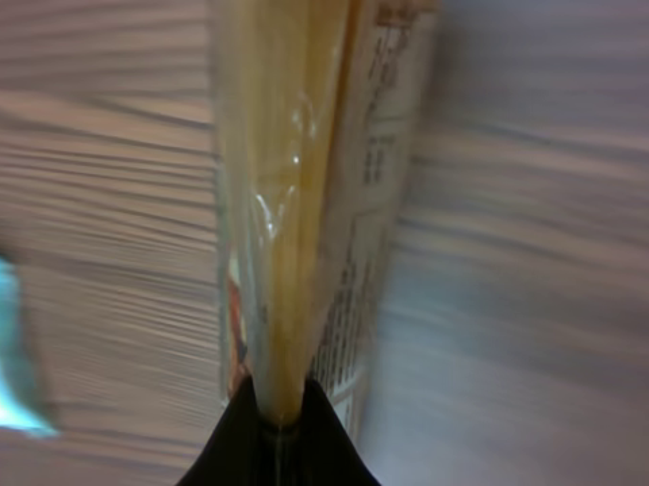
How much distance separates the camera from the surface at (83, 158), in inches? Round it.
Roughly 7 in

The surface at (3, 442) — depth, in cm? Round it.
Roughly 27 cm

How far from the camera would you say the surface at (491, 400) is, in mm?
Roughly 176 mm

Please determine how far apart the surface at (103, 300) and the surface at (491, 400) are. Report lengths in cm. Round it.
Roughly 17 cm

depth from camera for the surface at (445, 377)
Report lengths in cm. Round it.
Roughly 18 cm

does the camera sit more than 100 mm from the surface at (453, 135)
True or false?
True

